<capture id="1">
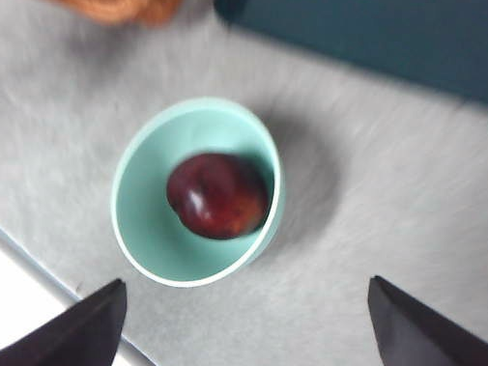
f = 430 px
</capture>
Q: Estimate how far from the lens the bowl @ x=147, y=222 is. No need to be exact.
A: Roughly 0.29 m
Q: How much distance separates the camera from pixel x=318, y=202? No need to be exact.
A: Roughly 0.30 m
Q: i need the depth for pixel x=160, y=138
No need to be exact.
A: Roughly 0.29 m
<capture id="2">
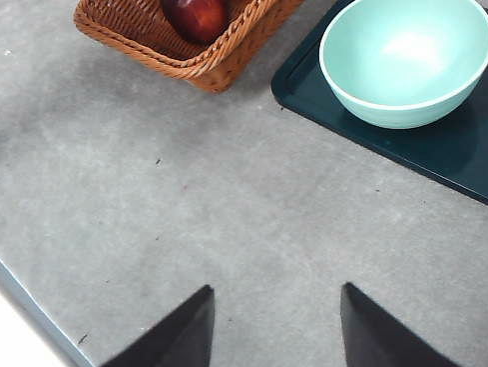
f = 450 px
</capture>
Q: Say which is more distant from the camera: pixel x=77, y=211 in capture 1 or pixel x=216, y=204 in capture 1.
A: Pixel x=77, y=211 in capture 1
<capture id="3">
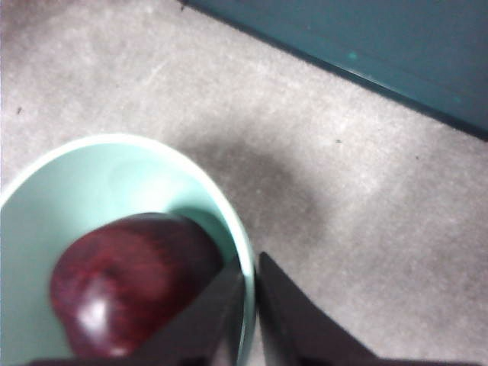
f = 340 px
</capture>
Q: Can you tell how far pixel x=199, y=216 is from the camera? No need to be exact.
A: Roughly 0.15 m
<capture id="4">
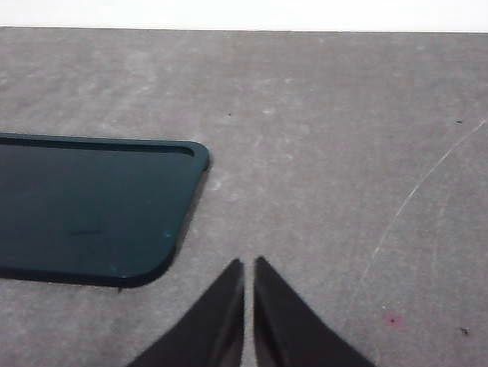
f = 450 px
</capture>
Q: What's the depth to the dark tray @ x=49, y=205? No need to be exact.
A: Roughly 0.34 m
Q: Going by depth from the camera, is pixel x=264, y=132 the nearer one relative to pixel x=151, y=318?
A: No
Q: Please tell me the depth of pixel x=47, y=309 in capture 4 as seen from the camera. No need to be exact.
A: Roughly 0.26 m
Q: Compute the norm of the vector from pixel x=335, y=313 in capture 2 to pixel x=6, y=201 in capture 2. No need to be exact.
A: Roughly 0.33 m
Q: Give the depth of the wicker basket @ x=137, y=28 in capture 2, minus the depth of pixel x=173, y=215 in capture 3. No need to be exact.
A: 0.35 m
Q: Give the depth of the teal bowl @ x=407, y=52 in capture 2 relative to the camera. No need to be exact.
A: Roughly 0.37 m
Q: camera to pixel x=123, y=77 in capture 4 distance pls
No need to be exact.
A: Roughly 0.55 m
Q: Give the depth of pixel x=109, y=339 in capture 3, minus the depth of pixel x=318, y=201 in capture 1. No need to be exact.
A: -0.19 m
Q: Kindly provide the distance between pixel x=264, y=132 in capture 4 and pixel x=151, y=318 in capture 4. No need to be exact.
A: Roughly 0.22 m
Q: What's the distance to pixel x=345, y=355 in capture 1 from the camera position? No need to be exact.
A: Roughly 0.26 m
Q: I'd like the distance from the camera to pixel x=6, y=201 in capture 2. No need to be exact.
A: Roughly 0.45 m
